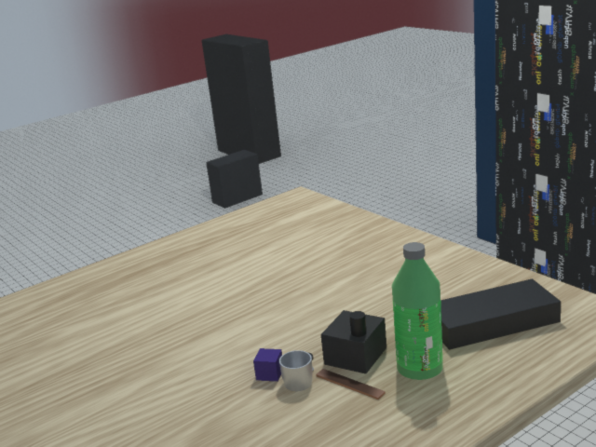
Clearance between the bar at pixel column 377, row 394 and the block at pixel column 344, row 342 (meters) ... 0.015
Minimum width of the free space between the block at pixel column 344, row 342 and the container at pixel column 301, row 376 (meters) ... 0.034
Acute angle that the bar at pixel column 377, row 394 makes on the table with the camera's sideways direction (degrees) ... 39
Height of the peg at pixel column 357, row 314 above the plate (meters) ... 0.031
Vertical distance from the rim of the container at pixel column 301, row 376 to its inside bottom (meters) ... 0.037
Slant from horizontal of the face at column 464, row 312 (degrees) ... 0
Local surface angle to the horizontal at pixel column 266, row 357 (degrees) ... 2
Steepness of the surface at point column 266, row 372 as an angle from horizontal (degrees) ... 90
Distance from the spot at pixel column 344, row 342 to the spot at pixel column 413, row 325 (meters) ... 0.116
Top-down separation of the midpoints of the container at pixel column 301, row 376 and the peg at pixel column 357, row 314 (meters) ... 0.103
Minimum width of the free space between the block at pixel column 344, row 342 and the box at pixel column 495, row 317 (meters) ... 0.083
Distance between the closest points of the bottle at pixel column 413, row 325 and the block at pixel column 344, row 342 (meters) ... 0.032
